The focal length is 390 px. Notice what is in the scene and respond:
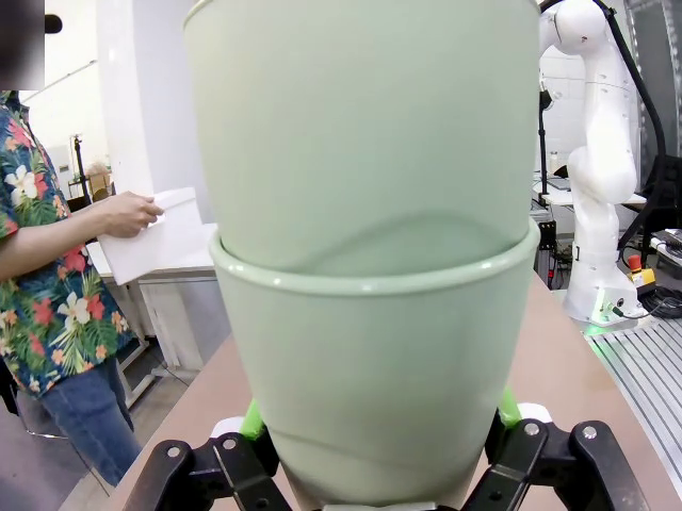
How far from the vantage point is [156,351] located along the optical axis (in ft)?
7.984

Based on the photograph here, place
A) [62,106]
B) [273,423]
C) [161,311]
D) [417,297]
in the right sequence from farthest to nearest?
[62,106] > [161,311] > [273,423] > [417,297]

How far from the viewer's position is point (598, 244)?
2.425ft

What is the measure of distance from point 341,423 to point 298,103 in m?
0.065

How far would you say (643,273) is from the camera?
820mm

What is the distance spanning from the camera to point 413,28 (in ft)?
0.163

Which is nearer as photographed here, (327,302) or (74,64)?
(327,302)

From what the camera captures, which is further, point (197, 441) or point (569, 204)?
point (569, 204)

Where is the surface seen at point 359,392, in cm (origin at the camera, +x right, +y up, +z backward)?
(0.3, -2.6, -7.5)

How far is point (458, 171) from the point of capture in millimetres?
60

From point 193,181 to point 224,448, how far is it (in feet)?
7.612

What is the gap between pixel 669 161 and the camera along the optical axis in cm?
216.9

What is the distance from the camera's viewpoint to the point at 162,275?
1.180 m

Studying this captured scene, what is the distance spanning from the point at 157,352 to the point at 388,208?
2.781m

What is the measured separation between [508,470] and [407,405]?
1.27 inches

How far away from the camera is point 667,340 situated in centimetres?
64.2

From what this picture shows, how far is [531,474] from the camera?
0.076m

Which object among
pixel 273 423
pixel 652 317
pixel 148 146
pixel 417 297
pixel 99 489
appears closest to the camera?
pixel 417 297

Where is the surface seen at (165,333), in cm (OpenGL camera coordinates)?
(-106.2, -42.7, -212.3)

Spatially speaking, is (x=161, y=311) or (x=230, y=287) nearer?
(x=230, y=287)

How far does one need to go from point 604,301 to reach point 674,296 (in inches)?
11.92

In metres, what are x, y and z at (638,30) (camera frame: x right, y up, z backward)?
(3.156, 2.479, -2.654)

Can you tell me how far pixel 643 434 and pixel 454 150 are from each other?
45.7 centimetres
